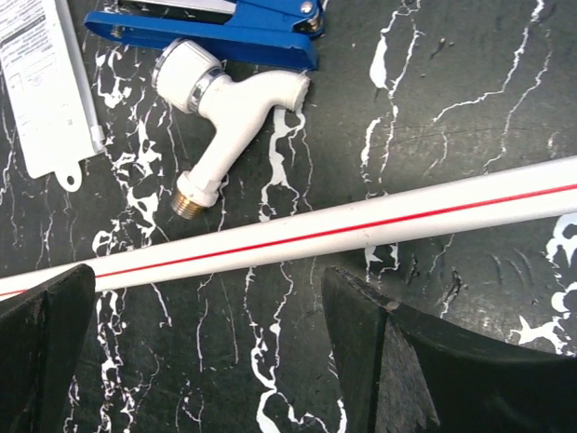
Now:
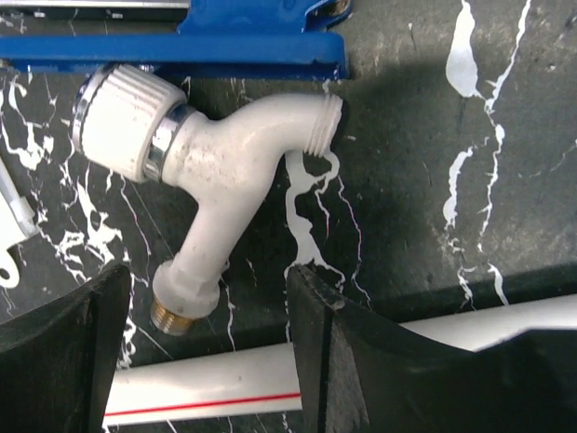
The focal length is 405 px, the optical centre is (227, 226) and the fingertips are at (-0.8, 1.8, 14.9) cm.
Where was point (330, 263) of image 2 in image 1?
[291, 185]
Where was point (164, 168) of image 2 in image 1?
[200, 104]
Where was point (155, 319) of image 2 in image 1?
[174, 205]
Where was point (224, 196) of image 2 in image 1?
[233, 126]
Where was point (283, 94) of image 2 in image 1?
[276, 70]
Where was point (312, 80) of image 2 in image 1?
[295, 68]
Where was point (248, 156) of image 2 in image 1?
[251, 101]
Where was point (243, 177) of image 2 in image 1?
[247, 114]
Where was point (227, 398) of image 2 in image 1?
[215, 252]
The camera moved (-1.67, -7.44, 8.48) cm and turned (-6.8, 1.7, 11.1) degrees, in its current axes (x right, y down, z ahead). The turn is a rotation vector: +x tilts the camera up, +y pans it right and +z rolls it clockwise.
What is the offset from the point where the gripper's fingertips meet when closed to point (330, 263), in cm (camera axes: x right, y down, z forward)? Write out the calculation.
Same point in image 1: (291, 185)
Lens distortion: small
Corrected for the turn = (291, 185) rotated by (6.8, -1.7, -11.1) degrees = (266, 125)
Shift in y = 125 - 263 = -138 px
Pixels from centre = 125 - 226 = -101 px
Depth = (focal length · move down - pixels from centre · move ahead) / shift = (405 · (-7.44) - (-101) · 8.48) / (-138) = (-3013.2 - (-856.48)) / (-138) = -2156.72 / (-138) = 15.6 cm
Right of the camera = (x - centre x) · depth / focal length = (330 - 227) · 15.6 / 405 = 4.0 cm
Down from the camera = (y - centre y) · depth / focal length = (263 - 226) · 15.6 / 405 = 1.4 cm
From the fingertips = (right, down, depth) - fingertips = (4.0, 1.4, 15.6) - (-0.8, 1.8, 14.9) = (4.8, -0.4, 0.7) cm
If I closed now, would that point be between the fingertips? maybe
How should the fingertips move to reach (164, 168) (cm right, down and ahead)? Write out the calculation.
Same point in image 1: (200, 104)
Lens distortion: small
Corrected for the turn = (200, 104) rotated by (6.8, -1.7, -11.1) degrees = (158, 58)
Shift in y = 58 - 168 = -110 px
Pixels from centre = 58 - 226 = -168 px
Depth = (focal length · move down - pixels from centre · move ahead) / shift = (405 · (-7.44) - (-168) · 8.48) / (-110) = (-3013.2 - (-1424.64)) / (-110) = -1588.56 / (-110) = 14.4 cm
Right of the camera = (x - centre x) · depth / focal length = (164 - 227) · 14.4 / 405 = -2.2 cm
Down from the camera = (y - centre y) · depth / focal length = (168 - 226) · 14.4 / 405 = -2.1 cm
From the fingertips = (right, down, depth) - fingertips = (-2.2, -2.1, 14.4) - (-0.8, 1.8, 14.9) = (-1.4, -3.9, -0.5) cm
If I closed now, would that point be between the fingertips? no
